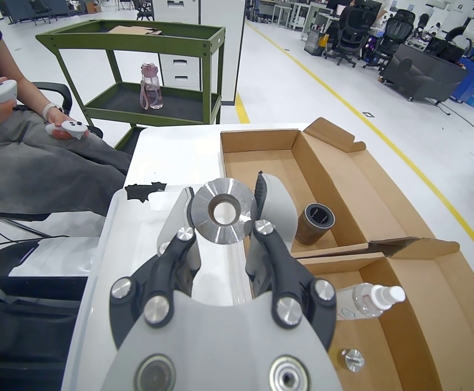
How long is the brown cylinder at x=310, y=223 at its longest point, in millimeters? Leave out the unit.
84
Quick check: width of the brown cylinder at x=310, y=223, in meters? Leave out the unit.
0.050
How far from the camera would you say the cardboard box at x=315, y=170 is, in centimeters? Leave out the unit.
41.0
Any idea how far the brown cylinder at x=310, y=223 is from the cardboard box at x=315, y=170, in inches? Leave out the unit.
6.5
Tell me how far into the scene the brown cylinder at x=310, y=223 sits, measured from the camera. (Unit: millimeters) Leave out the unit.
294
